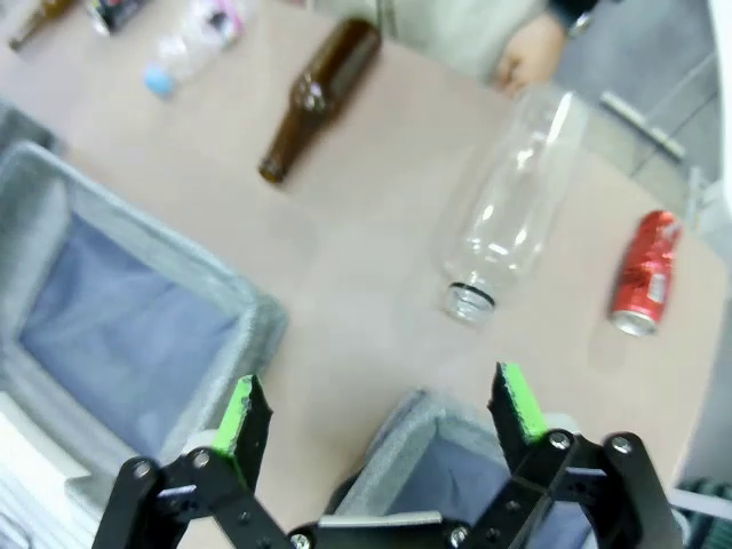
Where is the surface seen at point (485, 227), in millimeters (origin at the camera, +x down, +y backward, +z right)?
(-52, -377, 112)

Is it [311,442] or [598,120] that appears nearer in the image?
[311,442]

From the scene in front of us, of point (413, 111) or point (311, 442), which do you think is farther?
point (413, 111)

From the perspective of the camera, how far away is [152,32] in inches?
15.95

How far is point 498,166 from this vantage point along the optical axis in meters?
0.39

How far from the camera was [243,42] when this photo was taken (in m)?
0.40

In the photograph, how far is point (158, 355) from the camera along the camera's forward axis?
0.34 meters

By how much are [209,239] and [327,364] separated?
0.511 feet

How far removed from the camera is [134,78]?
0.39 m

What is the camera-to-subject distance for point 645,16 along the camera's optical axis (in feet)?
4.92

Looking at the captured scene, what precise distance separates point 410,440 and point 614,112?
1.67 m

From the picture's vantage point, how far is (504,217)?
380 millimetres

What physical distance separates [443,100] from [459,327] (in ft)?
0.77

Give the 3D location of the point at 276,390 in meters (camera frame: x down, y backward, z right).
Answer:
(0.092, -0.341, -0.077)

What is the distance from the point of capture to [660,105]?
54.82 inches

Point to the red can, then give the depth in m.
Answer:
[647,272], 0.332 m

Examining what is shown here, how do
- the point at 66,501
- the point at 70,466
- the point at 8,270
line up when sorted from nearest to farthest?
the point at 66,501, the point at 70,466, the point at 8,270

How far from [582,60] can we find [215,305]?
5.810 ft

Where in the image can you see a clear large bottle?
[508,205]
